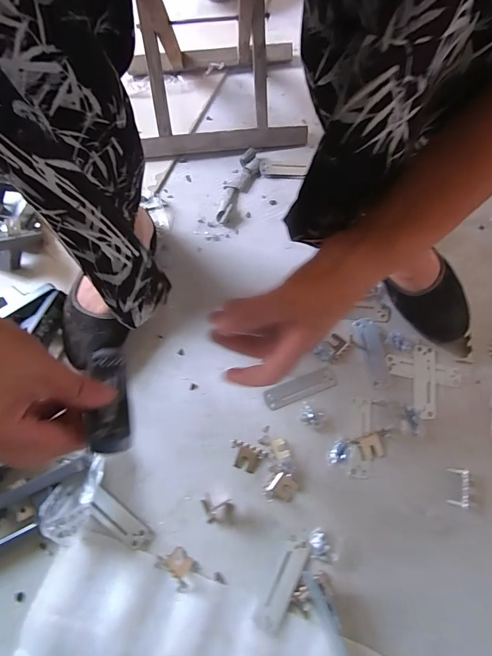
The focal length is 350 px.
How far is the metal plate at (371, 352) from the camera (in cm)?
46.3
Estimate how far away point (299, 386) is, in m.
0.454
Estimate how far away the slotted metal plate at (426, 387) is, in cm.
45.0
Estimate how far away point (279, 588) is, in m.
0.372
